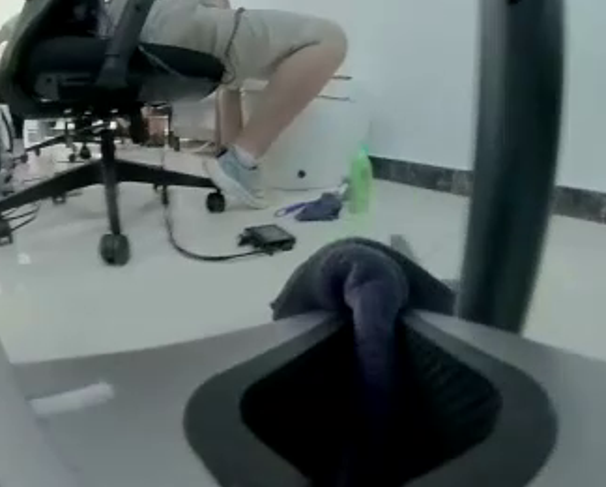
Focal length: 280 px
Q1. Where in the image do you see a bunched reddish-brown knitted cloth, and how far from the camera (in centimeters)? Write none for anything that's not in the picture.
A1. none

Q2. how far away is the spot at pixel (174,369) from the camera in this shot
A2. About 7.0 cm.

Q3. distance camera the dark blue cloth @ (356,311)
Write none for anything that's not in the picture.
A3. About 10.3 cm.

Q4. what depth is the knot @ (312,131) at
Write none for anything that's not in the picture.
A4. none

